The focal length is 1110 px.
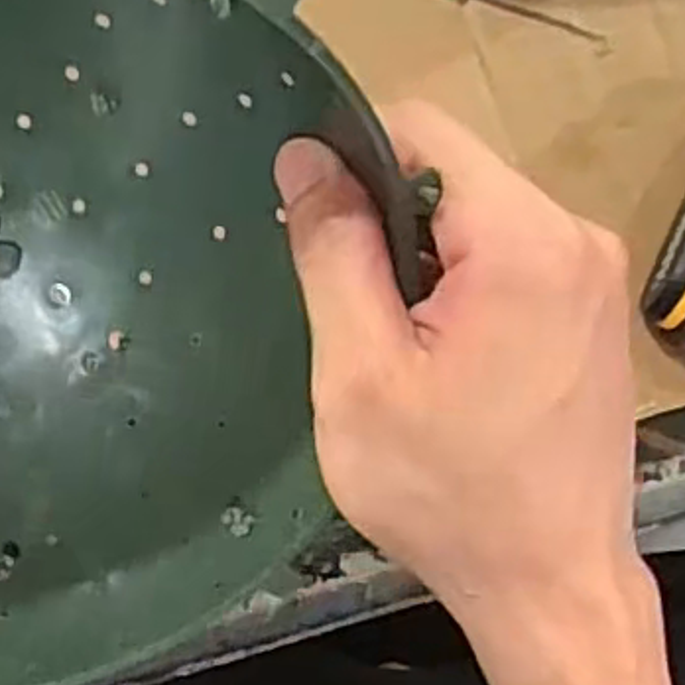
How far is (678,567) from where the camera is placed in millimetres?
735

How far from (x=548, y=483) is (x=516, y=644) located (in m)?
0.039

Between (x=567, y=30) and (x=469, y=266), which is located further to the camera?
(x=567, y=30)

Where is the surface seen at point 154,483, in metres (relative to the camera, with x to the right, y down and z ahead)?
(-0.058, 0.044, 0.337)

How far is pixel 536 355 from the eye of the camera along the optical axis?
247 millimetres

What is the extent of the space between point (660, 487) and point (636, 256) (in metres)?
0.088

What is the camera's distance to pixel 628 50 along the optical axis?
18.22 inches

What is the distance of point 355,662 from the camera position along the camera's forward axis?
20.14 inches

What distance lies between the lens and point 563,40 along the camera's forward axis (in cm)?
46.2

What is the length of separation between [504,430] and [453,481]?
16mm

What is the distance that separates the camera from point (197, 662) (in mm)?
395

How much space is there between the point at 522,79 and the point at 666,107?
0.182ft

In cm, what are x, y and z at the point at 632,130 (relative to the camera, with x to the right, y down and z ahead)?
(10.7, -7.7, 45.6)

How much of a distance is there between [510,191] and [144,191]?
121mm

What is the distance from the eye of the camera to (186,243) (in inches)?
13.14

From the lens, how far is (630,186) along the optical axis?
0.452 meters

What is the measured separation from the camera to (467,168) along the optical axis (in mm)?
263

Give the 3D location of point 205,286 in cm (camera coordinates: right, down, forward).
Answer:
(-4.1, -1.6, 33.4)

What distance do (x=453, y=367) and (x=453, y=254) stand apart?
28mm
